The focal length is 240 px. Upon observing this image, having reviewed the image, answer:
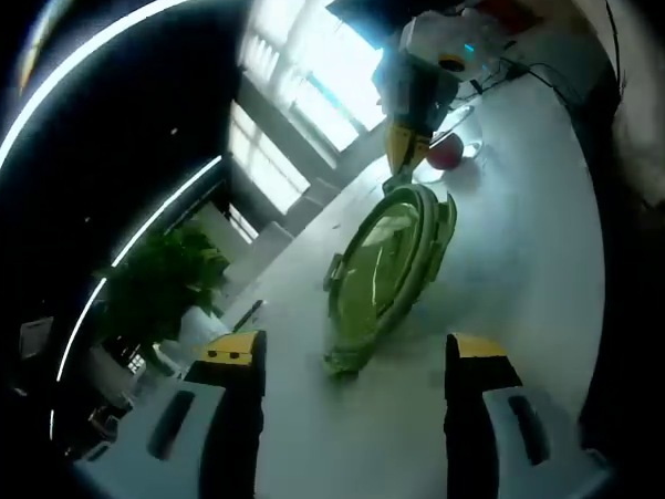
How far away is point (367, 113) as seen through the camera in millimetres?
1692

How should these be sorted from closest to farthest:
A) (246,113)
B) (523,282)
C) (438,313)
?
(523,282) < (438,313) < (246,113)

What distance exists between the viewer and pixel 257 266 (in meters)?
1.28

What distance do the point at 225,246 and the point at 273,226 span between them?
13.809 ft

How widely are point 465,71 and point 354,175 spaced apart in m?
2.25

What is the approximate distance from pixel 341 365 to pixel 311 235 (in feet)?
2.32

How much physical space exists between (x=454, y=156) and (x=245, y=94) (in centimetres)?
301.2

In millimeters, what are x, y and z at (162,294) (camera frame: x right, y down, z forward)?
(-287, 81, 312)

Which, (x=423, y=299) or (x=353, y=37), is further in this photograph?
(x=353, y=37)

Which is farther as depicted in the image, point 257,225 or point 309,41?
point 257,225

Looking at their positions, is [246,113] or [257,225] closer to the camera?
[246,113]

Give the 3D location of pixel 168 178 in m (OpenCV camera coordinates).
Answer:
(-2.630, -1.059, 2.934)

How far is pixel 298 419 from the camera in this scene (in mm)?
153

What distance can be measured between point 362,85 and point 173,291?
1.85m

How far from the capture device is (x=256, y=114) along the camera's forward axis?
252.8cm

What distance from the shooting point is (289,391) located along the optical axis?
196 mm

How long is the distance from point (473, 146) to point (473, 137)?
0.02m

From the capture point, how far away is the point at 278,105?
219.4 centimetres

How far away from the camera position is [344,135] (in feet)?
6.83

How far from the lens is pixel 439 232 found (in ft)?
0.45

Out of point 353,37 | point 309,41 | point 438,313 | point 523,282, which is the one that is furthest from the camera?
point 309,41

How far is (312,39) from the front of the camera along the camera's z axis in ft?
4.33

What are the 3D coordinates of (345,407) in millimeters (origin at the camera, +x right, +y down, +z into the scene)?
(7, 110, 136)
